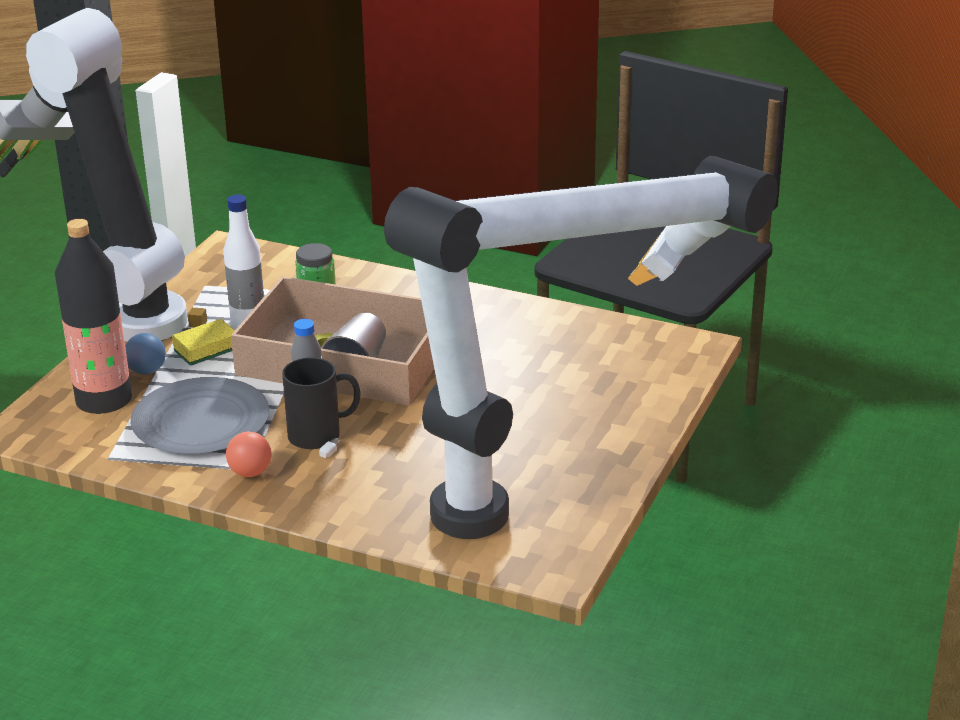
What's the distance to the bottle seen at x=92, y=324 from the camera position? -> Its depth is about 267 cm.
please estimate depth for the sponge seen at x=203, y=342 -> 287 cm or so.
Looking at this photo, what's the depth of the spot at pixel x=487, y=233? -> The spot at pixel x=487, y=233 sits about 222 cm away.
